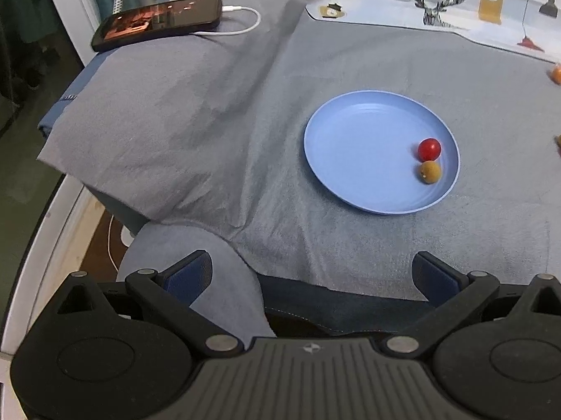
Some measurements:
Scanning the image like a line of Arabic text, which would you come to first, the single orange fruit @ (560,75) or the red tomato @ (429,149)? The single orange fruit.
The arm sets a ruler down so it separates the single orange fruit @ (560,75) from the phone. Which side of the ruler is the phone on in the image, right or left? Left.
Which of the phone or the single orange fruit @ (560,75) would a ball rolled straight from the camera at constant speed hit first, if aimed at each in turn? The phone.
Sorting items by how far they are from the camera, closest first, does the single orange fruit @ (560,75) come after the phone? Yes.
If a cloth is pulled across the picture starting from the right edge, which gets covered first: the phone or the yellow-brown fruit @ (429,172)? The yellow-brown fruit.
